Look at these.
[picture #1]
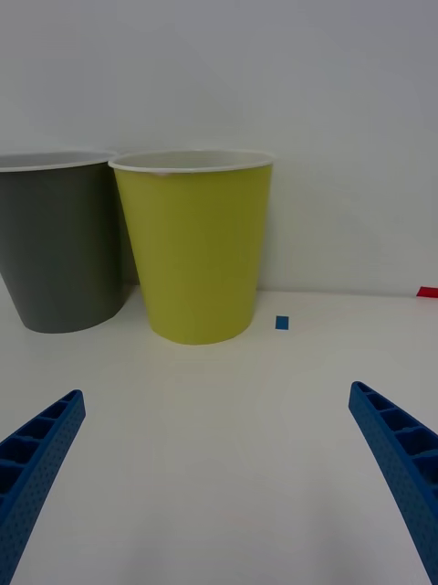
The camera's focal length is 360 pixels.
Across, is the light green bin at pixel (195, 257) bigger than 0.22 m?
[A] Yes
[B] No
[B] No
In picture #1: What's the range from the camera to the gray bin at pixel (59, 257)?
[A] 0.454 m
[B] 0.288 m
[A] 0.454 m
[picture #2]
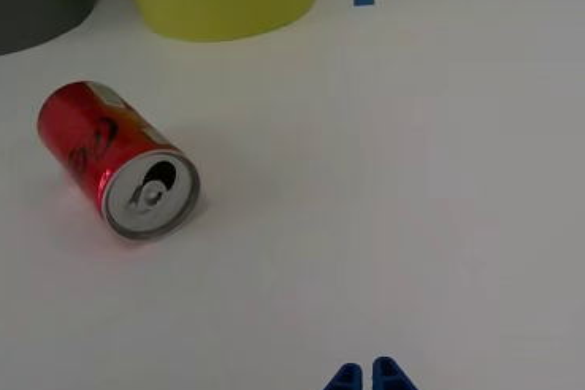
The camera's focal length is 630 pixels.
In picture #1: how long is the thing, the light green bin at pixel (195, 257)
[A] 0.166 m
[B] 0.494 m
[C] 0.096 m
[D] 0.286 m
[D] 0.286 m
